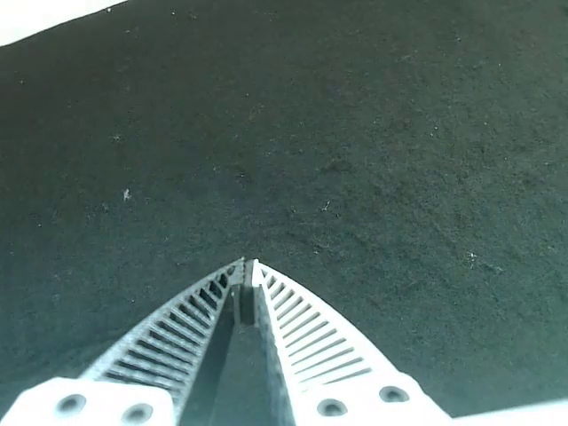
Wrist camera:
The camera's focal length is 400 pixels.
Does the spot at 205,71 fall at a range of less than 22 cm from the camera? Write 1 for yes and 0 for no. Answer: 0
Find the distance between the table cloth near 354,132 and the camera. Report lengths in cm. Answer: About 26.8 cm.
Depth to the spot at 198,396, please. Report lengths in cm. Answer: About 9.0 cm.
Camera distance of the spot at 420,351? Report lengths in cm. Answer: About 22.0 cm.
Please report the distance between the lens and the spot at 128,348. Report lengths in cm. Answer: About 9.2 cm.
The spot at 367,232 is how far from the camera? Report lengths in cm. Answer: About 24.4 cm.
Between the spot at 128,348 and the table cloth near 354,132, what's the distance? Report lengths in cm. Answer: About 21.2 cm.
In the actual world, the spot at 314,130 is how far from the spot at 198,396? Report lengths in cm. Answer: About 20.7 cm.
